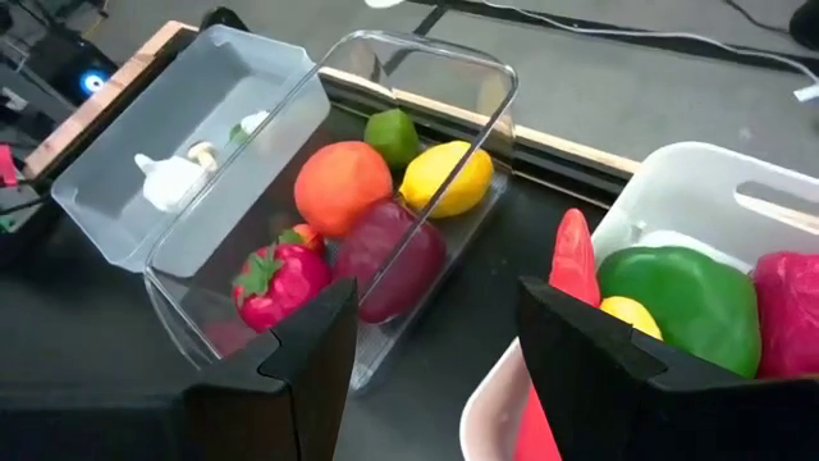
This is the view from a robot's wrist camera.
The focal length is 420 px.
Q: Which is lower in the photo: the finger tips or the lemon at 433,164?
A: the finger tips
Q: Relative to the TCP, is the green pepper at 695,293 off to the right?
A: yep
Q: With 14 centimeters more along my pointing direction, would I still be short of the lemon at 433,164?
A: yep
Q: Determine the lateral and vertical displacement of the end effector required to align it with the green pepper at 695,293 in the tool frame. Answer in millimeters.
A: right by 118 millimeters, down by 36 millimeters
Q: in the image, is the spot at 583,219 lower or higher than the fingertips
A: higher
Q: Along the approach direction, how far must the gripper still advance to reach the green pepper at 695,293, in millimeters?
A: 66 millimeters
